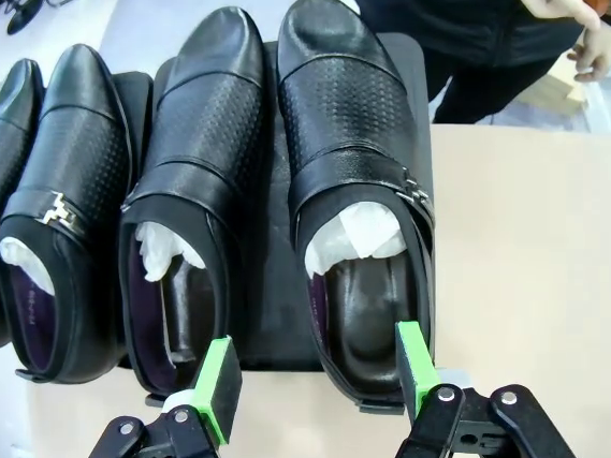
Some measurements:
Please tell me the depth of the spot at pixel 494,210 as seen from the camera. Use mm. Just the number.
345

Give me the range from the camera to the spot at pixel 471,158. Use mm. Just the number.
359

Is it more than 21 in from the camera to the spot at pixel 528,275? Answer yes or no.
no

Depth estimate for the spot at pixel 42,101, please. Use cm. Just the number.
29

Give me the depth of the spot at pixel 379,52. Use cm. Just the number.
23

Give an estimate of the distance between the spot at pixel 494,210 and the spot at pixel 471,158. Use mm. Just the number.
57

